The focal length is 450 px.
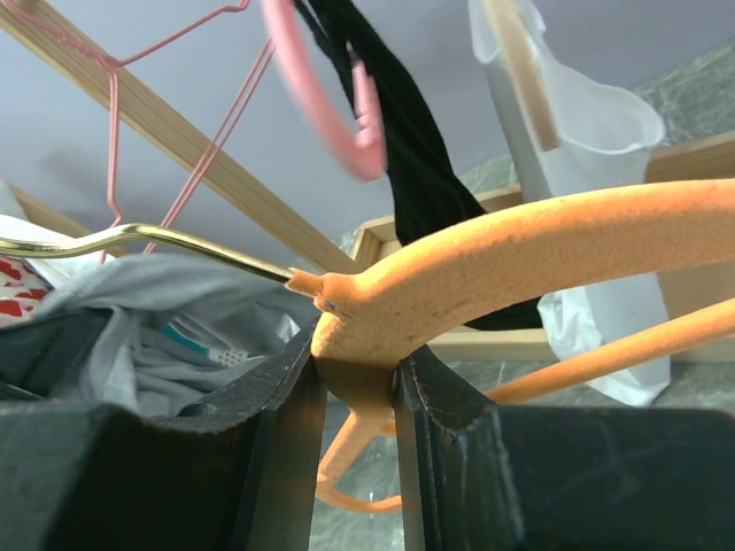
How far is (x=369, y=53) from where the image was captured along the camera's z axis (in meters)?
0.314

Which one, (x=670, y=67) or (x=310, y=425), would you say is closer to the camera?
(x=310, y=425)

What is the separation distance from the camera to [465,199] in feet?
1.344

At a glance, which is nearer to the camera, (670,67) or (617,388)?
(617,388)

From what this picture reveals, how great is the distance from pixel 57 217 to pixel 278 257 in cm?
40.4

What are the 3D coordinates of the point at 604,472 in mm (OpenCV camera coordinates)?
(16, 14, 31)

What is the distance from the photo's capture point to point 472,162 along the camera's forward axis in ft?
2.529

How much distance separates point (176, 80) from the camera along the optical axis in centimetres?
69.0

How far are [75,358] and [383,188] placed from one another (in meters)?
0.588

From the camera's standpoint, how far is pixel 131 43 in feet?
2.132

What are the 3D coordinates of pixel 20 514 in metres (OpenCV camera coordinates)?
(-0.023, 0.016, 0.029)

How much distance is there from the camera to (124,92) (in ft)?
1.548

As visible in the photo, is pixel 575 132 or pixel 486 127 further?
pixel 486 127

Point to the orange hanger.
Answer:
(517, 253)

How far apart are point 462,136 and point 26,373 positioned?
2.104 ft

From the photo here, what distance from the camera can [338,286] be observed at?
9.3cm

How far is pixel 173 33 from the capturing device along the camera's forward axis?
632 mm

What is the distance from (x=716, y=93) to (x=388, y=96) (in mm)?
488
